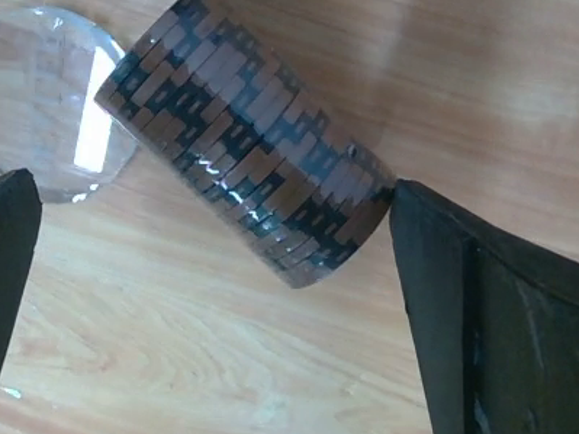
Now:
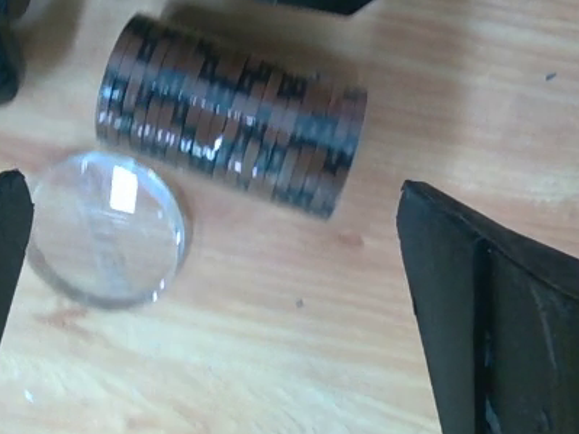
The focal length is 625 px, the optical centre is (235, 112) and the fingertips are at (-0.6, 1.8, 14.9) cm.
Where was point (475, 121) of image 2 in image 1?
[454, 16]
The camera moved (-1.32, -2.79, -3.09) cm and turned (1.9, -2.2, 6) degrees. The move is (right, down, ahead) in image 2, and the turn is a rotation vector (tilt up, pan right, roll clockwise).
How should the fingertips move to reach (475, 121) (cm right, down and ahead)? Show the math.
In image 1: (454, 16)
Lens distortion: small
Corrected for the turn = (454, 16) rotated by (-1.9, 2.2, -6) degrees = (470, 12)
Shift in y = 12 − 121 = -109 px
Pixels from centre = 12 − 112 = -100 px
Depth = (focal length × move down − pixels from centre × move ahead) / shift = (625 × (-2.79) − (-100) × (-3.09)) / (-109) = (-1743.75 − 309) / (-109) = -2052.75 / (-109) = 18.8 cm
Right of the camera = (x − centre x) × depth / focal length = (475 − 235) × 18.8 / 625 = 7.2 cm
Down from the camera = (y − centre y) × depth / focal length = (121 − 112) × 18.8 / 625 = 0.3 cm
From the fingertips = (right, down, depth) − fingertips = (7.2, 0.3, 18.8) − (-0.6, 1.8, 14.9) = (7.8, -1.5, 3.9) cm
If I closed now, would that point be between the fingertips? no
